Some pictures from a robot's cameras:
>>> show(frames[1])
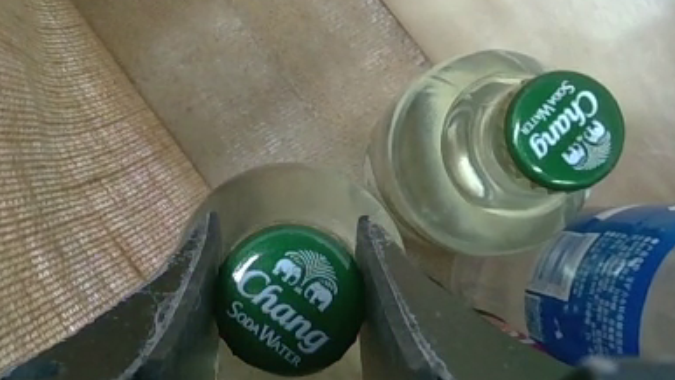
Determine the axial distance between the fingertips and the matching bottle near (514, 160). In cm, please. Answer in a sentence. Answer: In the gripper's forward direction, the gap from the tips to the matching bottle near (514, 160) measures 1.3 cm.
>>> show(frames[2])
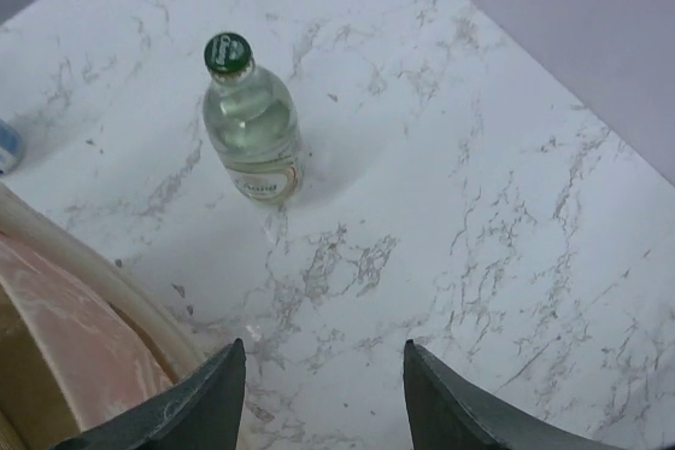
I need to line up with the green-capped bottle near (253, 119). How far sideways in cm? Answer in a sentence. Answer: For the fingers to line up with the green-capped bottle near (253, 119), the hand should shift 4.5 cm to the left.
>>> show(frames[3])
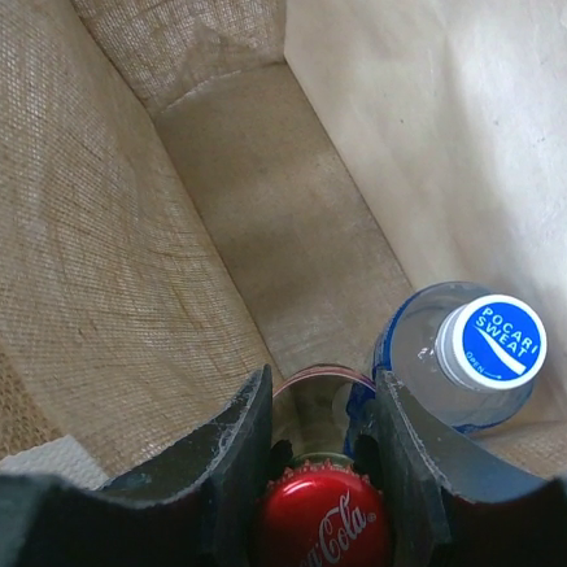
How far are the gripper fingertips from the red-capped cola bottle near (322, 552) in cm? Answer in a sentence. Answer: The red-capped cola bottle near (322, 552) lies roughly 6.2 cm from the fingertips.
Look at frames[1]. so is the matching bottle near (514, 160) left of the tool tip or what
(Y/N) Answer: N
